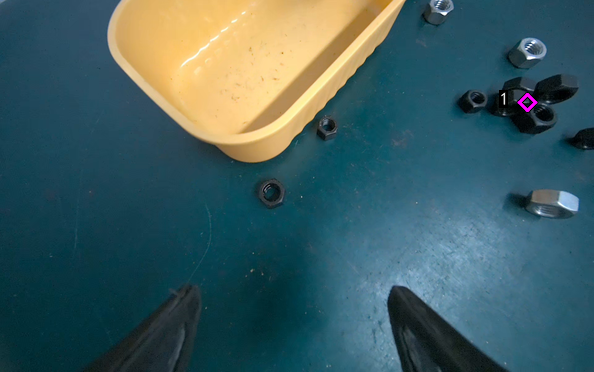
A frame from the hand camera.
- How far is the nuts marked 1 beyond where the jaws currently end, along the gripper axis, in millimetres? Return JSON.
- {"result_mm": 122}
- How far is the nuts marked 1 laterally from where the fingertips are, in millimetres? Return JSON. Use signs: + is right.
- {"right_mm": 198}
